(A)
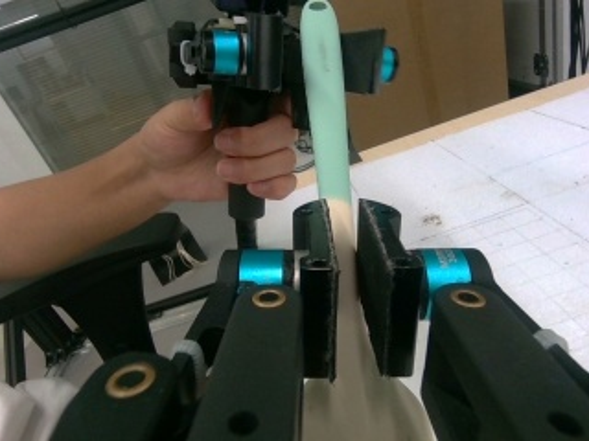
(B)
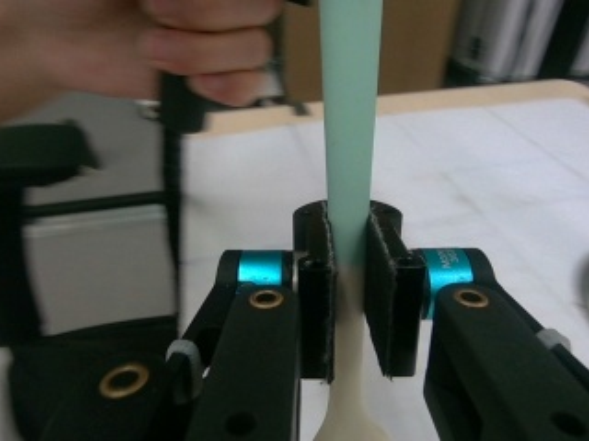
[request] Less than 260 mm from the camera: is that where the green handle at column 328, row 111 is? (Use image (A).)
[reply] Yes.
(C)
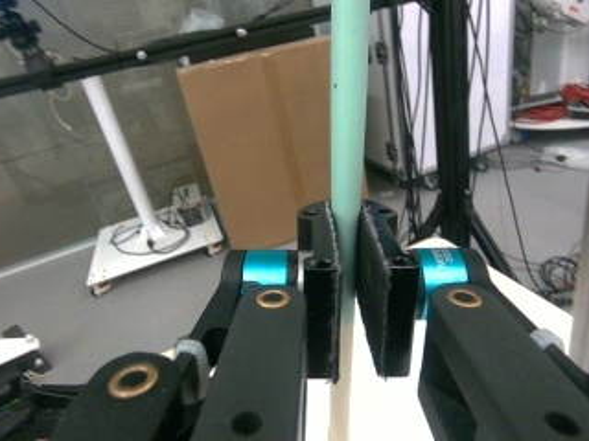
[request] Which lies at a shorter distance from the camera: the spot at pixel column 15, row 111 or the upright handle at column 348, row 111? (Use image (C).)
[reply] upright handle at column 348, row 111
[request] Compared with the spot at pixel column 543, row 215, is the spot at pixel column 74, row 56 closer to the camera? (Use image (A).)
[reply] No.
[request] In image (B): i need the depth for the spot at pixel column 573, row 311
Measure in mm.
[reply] 256
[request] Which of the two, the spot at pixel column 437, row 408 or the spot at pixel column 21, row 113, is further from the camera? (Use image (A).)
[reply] spot at pixel column 21, row 113
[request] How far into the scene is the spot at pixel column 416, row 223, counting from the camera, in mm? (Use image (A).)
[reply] 368
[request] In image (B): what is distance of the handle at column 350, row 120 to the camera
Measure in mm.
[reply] 84
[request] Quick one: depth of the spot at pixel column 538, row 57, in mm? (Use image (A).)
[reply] 1963
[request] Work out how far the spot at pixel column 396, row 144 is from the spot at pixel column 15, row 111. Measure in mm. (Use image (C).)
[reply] 1969
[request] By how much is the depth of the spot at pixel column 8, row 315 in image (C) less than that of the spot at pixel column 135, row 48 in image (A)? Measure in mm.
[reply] 303
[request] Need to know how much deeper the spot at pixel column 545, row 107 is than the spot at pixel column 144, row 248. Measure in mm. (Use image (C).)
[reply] 429
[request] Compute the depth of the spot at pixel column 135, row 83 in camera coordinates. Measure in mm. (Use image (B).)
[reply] 209
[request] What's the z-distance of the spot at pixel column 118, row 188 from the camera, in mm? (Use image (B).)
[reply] 1479
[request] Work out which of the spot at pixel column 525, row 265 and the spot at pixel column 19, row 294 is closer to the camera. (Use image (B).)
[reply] spot at pixel column 525, row 265
